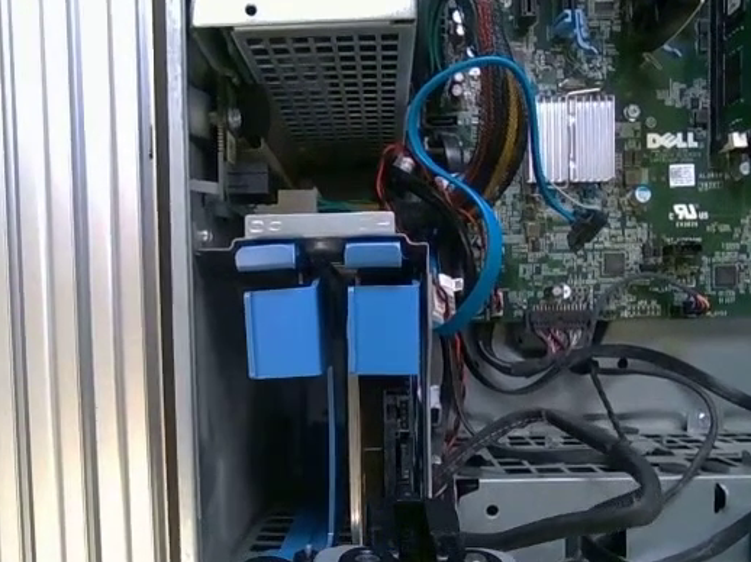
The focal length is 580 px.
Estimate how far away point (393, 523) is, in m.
0.15
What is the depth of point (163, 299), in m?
0.16
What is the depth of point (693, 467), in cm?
22.1
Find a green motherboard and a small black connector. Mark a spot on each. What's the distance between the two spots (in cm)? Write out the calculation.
Green motherboard: at (731, 222), depth ≈ 29.3 cm
Small black connector: at (589, 222), depth ≈ 29.1 cm
Offset across the image ≈ 7.5 cm
Depth offset = 29.3 − 29.1 = 0.2 cm
Straight-line distance = √(offset across the image² + depth offset²) = √(7.5² + 0.2²) = 7.5 cm
